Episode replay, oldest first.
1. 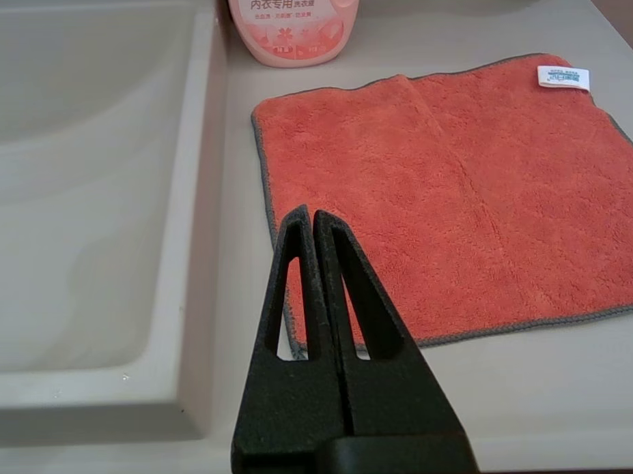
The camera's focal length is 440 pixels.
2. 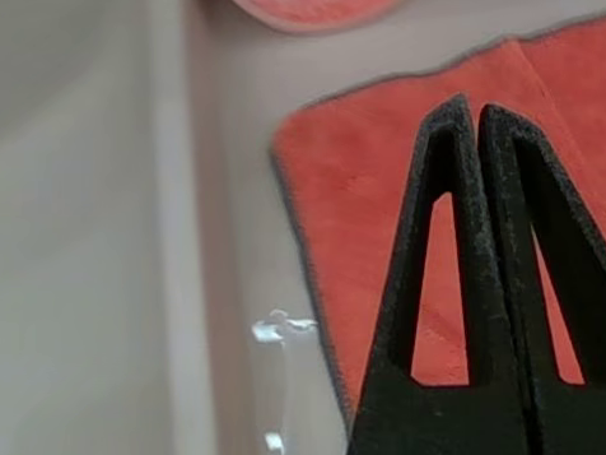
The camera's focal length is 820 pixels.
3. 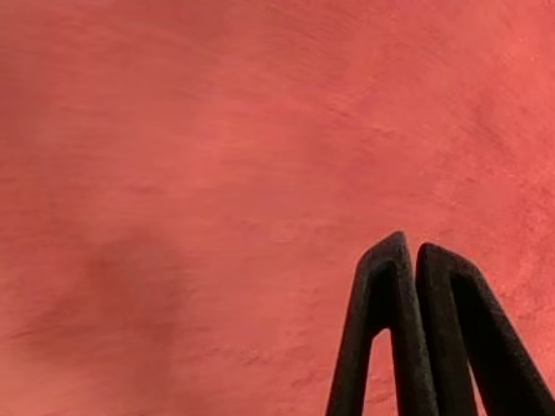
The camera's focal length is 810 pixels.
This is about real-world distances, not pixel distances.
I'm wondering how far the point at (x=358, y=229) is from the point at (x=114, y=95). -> 6.0 cm.
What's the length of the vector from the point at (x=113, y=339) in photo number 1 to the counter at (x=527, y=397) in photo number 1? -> 24.4 cm.
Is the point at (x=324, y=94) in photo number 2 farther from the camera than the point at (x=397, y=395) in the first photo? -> Yes.
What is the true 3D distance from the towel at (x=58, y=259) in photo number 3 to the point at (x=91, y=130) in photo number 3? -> 2.6 cm.
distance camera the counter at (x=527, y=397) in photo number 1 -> 23.8 cm.
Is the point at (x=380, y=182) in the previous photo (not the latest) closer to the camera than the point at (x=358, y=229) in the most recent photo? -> No.
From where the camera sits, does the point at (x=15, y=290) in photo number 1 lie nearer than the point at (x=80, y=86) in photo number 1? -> Yes.
